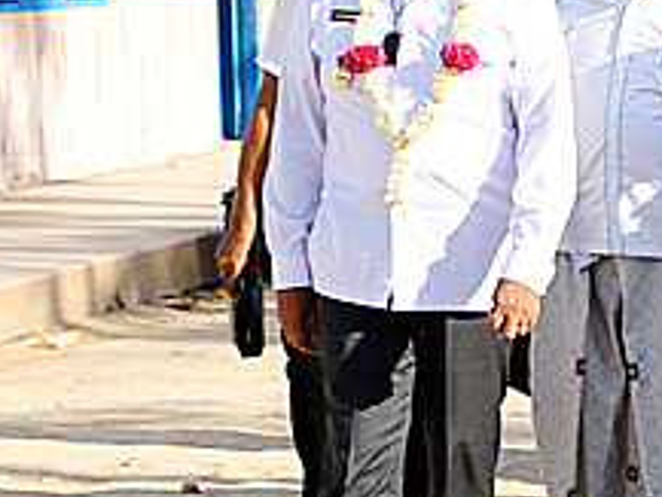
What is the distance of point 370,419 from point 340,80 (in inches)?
28.1

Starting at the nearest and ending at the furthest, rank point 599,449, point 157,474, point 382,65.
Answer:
point 382,65 → point 599,449 → point 157,474

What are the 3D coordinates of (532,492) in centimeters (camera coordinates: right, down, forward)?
(61, 74, 793)

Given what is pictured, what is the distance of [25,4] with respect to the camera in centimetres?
1513

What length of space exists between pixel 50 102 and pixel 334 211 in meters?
9.97

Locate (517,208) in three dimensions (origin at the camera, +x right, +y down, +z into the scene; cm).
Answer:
(39, -8, 553)

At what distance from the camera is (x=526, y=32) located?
5.55 metres

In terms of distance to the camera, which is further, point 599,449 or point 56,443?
point 56,443

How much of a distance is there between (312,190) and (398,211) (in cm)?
28

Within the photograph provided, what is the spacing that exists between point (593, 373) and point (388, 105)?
1347 millimetres

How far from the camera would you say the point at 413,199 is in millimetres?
5476

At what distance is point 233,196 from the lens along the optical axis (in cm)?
638

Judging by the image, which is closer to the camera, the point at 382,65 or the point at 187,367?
the point at 382,65

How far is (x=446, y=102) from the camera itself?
5.49 m

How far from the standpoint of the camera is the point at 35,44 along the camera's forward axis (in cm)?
1518

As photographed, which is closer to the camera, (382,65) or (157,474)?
(382,65)

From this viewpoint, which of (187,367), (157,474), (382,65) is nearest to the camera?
(382,65)

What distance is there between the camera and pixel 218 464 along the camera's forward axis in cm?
845

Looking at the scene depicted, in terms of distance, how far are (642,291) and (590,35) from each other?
0.66 m

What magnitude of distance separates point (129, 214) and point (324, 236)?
8340mm

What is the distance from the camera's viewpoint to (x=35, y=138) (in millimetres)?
15229

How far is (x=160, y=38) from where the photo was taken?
55.4ft

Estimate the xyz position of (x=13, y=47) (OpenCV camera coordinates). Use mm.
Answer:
(-1779, -1132, 14948)
